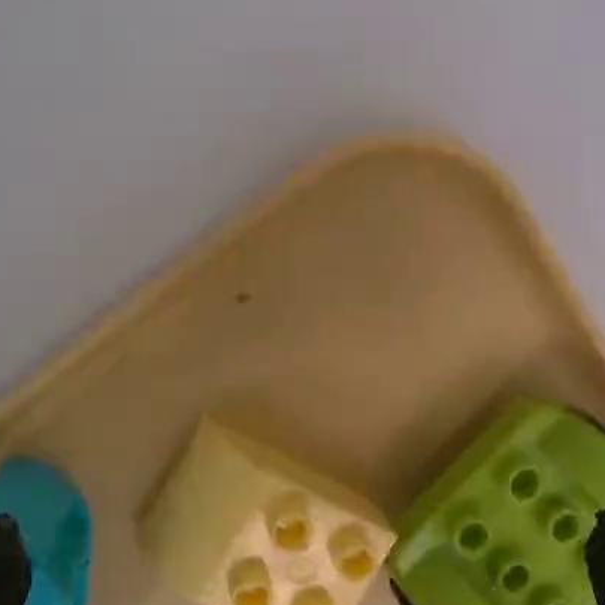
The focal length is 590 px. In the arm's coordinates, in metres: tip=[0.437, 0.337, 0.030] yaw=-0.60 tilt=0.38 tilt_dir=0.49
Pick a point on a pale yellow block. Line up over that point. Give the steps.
Pale yellow block: at (266, 537)
Going straight down, the gripper lands at: (283, 477)
Offset right in the picture ≈ -0.005 m
Offset up in the picture ≈ -0.013 m
Picture right, in the arm's axes = (cos(yaw), sin(yaw)) = (cos(-0.60), sin(-0.60)) = (0.825, -0.565)
Picture up, in the arm's axes = (-sin(yaw), cos(yaw)) = (0.565, 0.825)
Move = offset right × picture right + offset up × picture up = -0.005 × (0.825, -0.565) + (-0.013) × (0.565, 0.825) = (-0.011, -0.008) m
New position = tip + move = (0.437, 0.337) + (-0.011, -0.008) = (0.426, 0.329) m
Distance to move = √((-0.011)² + (-0.008)²) = 0.014 m
Already lined up (within 0.02 m)? 0.014 < 0.02, so yes
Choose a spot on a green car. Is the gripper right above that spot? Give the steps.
Green car: at (519, 529)
Going straight down, the gripper lands at: (283, 477)
Offset right in the picture ≈ 0.054 m
Offset up in the picture ≈ -0.015 m
Picture right, in the arm's axes = (cos(yaw), sin(yaw)) = (cos(-0.60), sin(-0.60)) = (0.825, -0.565)
Picture up, in the arm's axes = (-sin(yaw), cos(yaw)) = (0.565, 0.825)
Move = offset right × picture right + offset up × picture up = 0.054 × (0.825, -0.565) + (-0.015) × (0.565, 0.825) = (0.036, -0.043) m
New position = tip + move = (0.437, 0.337) + (0.036, -0.043) = (0.473, 0.294) m
Distance to move = √(0.036² + (-0.043)²) = 0.056 m
Lined up (within 0.02 m)? 0.056 ≥ 0.02, so no
